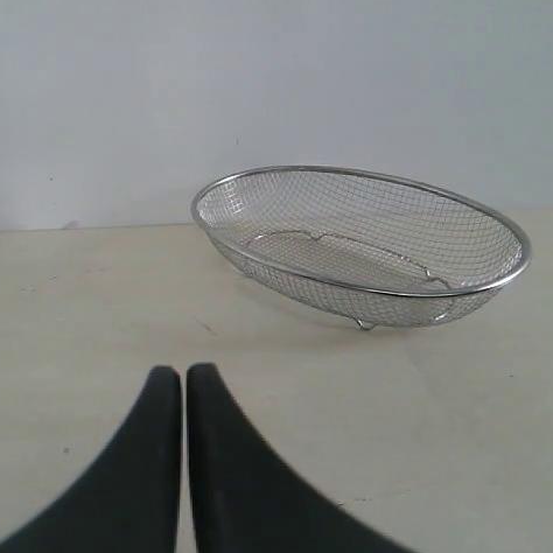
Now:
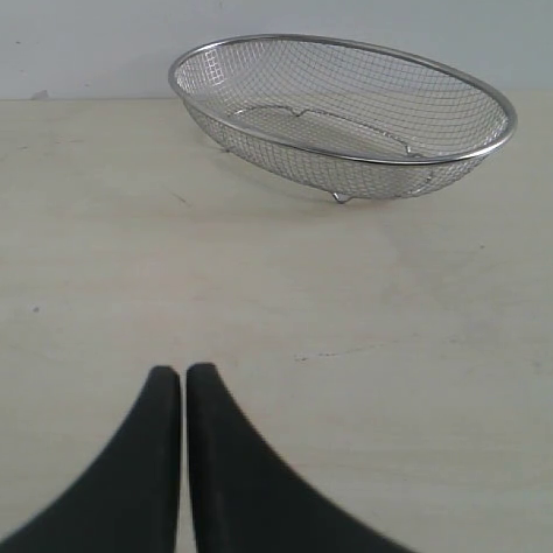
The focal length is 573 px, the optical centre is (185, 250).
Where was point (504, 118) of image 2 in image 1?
[518, 246]
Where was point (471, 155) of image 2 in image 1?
[489, 286]
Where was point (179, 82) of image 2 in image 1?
[201, 213]
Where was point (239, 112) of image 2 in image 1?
[259, 237]
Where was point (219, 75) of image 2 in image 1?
[239, 203]
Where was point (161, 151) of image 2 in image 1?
[186, 278]
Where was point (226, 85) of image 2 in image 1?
[246, 212]
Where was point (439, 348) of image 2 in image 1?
[478, 489]
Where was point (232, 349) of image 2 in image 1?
hidden
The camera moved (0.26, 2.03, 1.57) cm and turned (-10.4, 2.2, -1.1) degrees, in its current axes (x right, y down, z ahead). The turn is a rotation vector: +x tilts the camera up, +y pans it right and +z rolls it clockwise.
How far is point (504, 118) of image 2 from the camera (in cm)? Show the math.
Same point in image 1: (518, 246)
Lens distortion: small
With the camera's turn undone = (518, 246) rotated by (10.4, -2.2, 1.1) degrees = (495, 148)
Parallax in y = 148 - 118 = 30 px
Pixels from centre = 148 - 250 = -102 px
Depth = (focal length * move down - pixels from centre * move ahead) / parallax = (573 * 2.03 - (-102) * 1.57) / 30 = (1163.19 - (-160.14)) / 30 = 1323.33 / 30 = 44.1 cm
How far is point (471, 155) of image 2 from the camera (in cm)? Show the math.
Same point in image 1: (489, 286)
Lens distortion: small
With the camera's turn undone = (489, 286) rotated by (10.4, -2.2, 1.1) degrees = (463, 187)
Parallax in y = 187 - 155 = 32 px
Pixels from centre = 187 - 250 = -63 px
Depth = (focal length * move down - pixels from centre * move ahead) / parallax = (573 * 2.03 - (-63) * 1.57) / 32 = (1163.19 - (-98.91)) / 32 = 1262.1 / 32 = 39.4 cm
